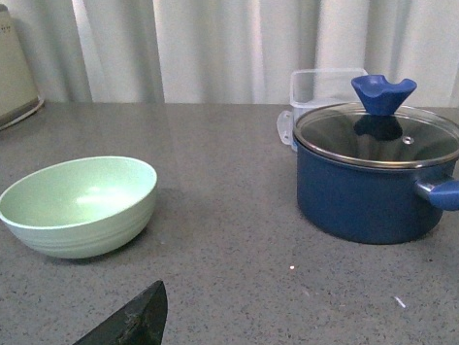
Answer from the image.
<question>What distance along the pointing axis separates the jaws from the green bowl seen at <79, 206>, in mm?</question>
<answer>274 mm</answer>
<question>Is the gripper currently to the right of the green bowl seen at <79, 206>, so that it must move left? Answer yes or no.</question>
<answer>Yes</answer>
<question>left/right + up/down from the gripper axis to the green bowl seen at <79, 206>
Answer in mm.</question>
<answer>Left by 229 mm, down by 135 mm</answer>
